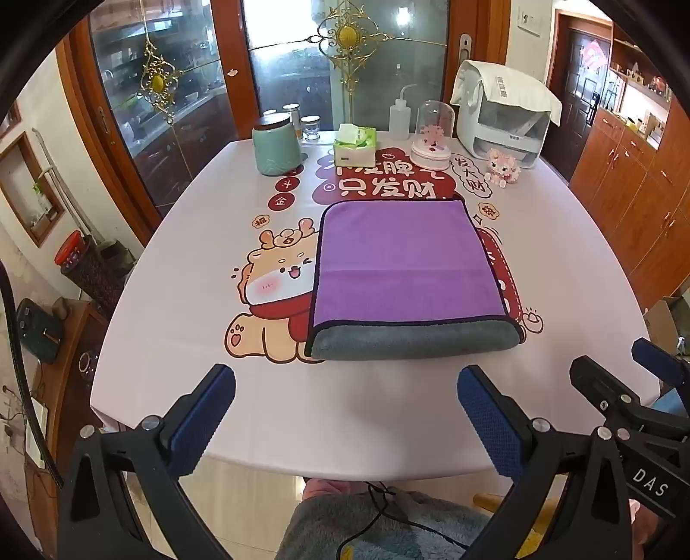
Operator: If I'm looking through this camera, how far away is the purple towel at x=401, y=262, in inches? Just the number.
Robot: 16
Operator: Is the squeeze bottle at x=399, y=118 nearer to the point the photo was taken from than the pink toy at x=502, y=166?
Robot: no
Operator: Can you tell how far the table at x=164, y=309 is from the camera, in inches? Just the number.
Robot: 15
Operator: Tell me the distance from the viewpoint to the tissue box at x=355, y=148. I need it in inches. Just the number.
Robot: 22
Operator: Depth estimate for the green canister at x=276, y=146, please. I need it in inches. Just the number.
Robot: 21
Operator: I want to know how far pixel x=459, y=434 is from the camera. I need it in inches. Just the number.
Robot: 10
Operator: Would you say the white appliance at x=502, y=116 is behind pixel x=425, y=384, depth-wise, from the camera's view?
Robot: yes
